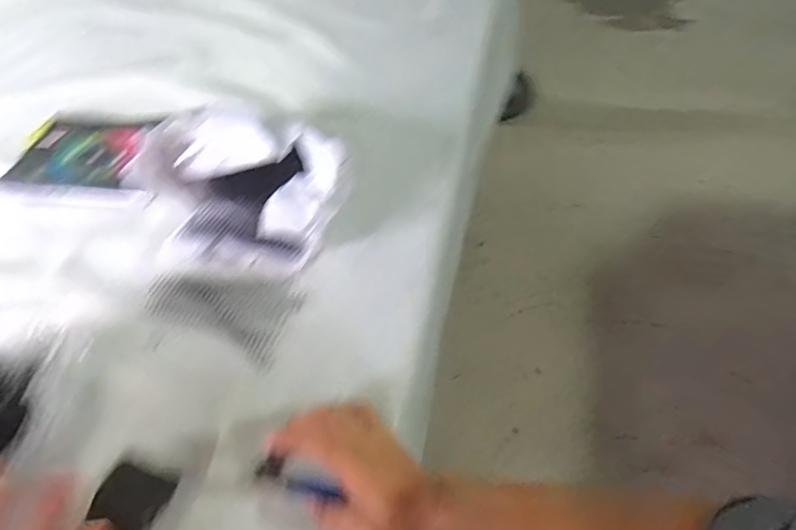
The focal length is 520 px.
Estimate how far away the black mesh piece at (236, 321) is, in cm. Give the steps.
Edge pixels: (156, 281), (278, 339)
Actual size ≈ 13.8 cm
Apparent size = √((278 − 156)² + (339 − 281)²) = 135 px
Depth = focal length × actual size / apparent size = 520 × 13.8 / 135 = 53.2 cm
